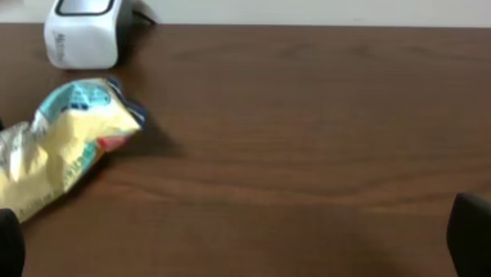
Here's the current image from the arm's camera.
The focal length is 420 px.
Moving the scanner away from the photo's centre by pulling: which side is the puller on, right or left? Left.
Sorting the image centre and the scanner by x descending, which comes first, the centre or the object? The centre.
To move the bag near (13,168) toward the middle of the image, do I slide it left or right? Right.
